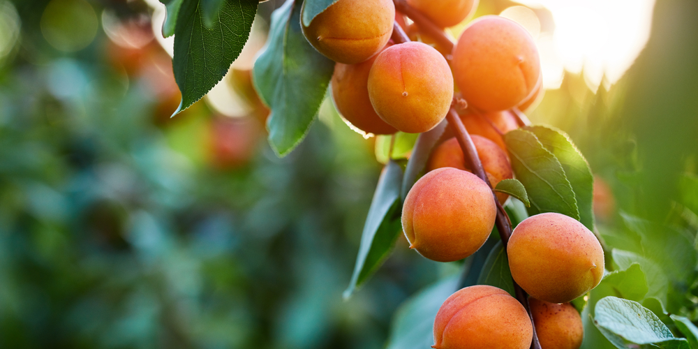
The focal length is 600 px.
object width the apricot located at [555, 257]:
4.2cm
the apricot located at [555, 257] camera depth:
25.3cm
